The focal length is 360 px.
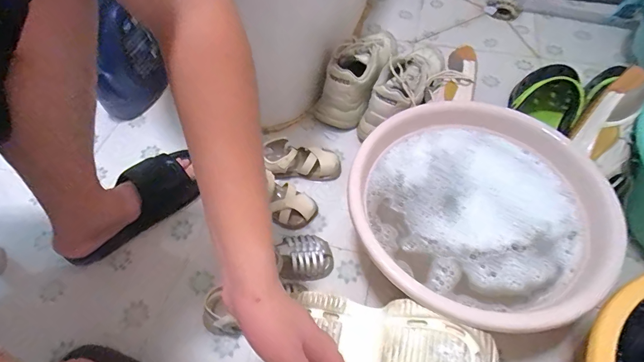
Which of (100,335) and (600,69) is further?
(600,69)

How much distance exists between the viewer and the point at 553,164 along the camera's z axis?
1.859 ft

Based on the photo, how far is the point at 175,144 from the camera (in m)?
0.81

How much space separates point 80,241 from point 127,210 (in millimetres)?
81

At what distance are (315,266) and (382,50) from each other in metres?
0.48

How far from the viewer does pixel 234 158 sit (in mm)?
322

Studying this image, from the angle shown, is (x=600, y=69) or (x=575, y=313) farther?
(x=600, y=69)

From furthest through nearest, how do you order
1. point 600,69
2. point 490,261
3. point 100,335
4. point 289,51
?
point 600,69 → point 289,51 → point 100,335 → point 490,261

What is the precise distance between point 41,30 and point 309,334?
332mm

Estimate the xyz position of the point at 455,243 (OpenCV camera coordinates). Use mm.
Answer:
(186, 88, 506)

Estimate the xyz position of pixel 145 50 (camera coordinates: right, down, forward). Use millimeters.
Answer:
(-364, -271, 749)

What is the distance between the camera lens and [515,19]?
38.45 inches

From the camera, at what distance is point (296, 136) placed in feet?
2.58

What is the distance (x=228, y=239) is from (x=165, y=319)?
12.80 inches

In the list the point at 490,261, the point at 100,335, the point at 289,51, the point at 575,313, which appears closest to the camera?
the point at 575,313

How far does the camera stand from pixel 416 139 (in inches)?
24.08

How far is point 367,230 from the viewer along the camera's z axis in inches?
18.77

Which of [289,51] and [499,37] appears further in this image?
[499,37]

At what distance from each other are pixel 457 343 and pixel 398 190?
229 millimetres

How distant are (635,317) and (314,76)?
0.65m

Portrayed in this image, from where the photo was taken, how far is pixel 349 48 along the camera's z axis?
0.74 meters

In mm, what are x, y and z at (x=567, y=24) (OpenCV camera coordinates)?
(647, -412, 956)

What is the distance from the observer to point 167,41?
0.29 metres
